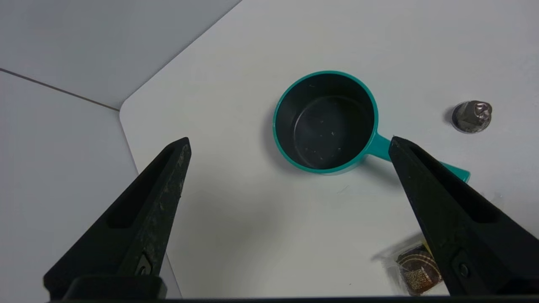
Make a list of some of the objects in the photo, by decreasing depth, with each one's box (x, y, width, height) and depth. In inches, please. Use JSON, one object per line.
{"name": "teal saucepan", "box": [273, 71, 117, 103], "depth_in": 13.9}
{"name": "clear plastic snack packet", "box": [384, 240, 59, 56], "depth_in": 10.4}

